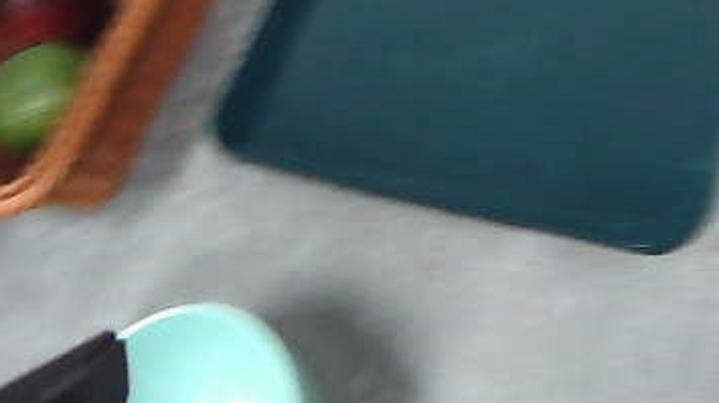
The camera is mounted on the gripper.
the dark teal tray at (519, 71) lateral offset from jaws: Right: 27 millimeters
the dark teal tray at (519, 71) forward distance from tips along the gripper's axis: 311 millimeters
